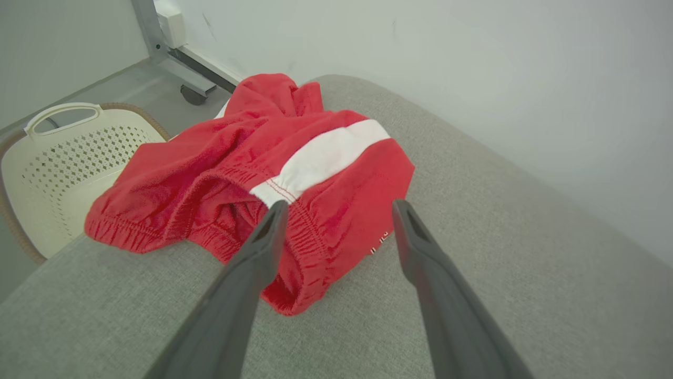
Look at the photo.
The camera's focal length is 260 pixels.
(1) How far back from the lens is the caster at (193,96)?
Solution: approx. 0.71 m
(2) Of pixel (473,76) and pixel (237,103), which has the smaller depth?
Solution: pixel (237,103)
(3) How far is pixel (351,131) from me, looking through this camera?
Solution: approx. 0.19 m
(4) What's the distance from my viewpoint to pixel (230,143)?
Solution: approx. 0.18 m
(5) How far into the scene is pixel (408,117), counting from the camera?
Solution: approx. 0.33 m
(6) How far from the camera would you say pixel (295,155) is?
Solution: approx. 0.16 m
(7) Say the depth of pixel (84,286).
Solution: approx. 0.16 m
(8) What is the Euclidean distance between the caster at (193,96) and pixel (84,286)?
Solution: approx. 0.70 m
